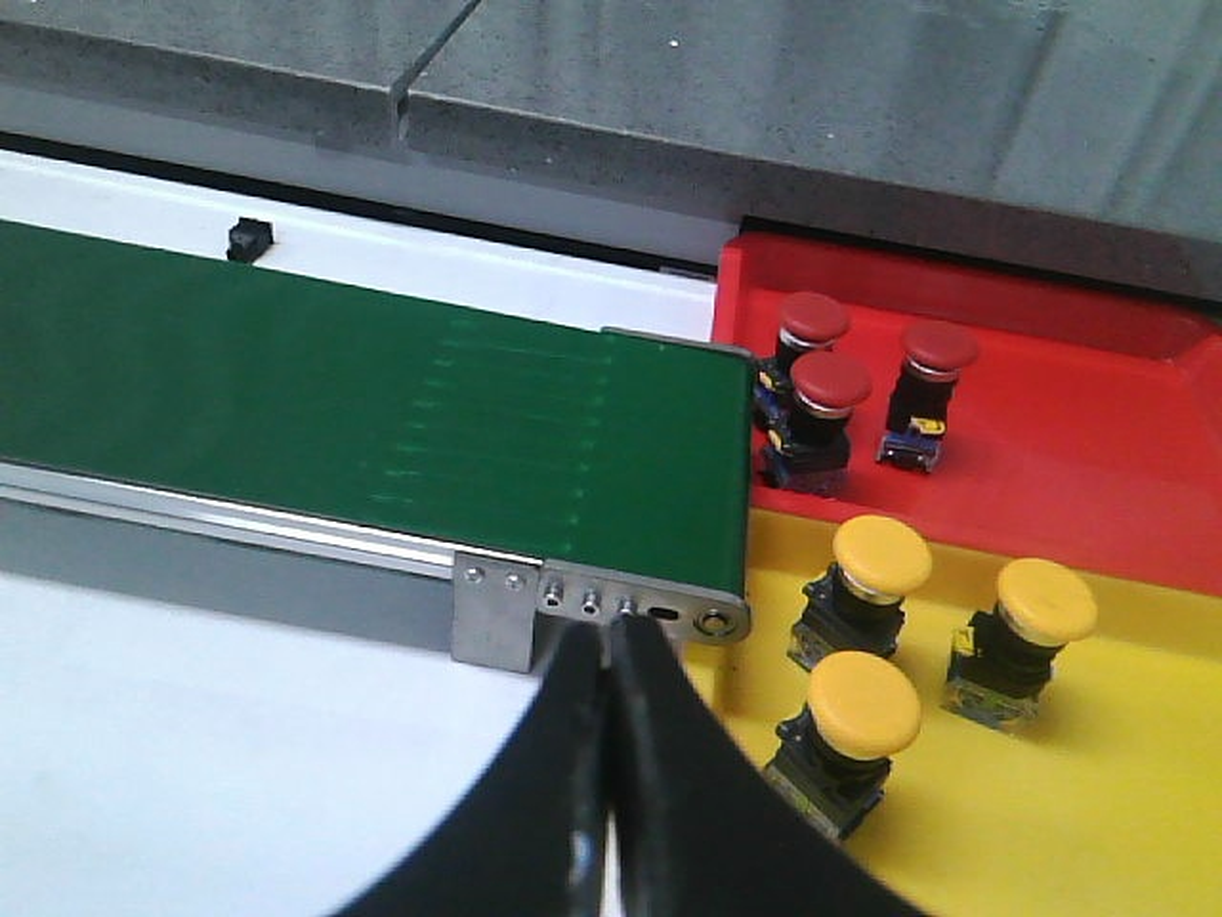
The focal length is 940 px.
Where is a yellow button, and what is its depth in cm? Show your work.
Position in the image: (863, 702)
Opposite edges: (808, 705), (919, 705)
Size in the image = 919 − 808 = 111 px
Actual size ≈ 3.6 cm
Depth = focal length × actual size / size in the image = 940 × 3.6 / 111 = 30.5 cm
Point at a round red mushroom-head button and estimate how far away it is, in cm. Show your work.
Position in the image: (940, 344)
Opposite edges: (904, 346), (978, 346)
Size in the image = 978 − 904 = 74 px
Actual size ≈ 3.7 cm
Depth = focal length × actual size / size in the image = 940 × 3.7 / 74 = 47.0 cm
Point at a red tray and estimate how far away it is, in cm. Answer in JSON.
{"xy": [1083, 440], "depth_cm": 54.7}
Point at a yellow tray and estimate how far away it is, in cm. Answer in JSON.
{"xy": [1089, 812], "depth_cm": 37.4}
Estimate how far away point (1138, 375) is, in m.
0.601
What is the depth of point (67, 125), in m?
0.638
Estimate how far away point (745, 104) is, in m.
0.619
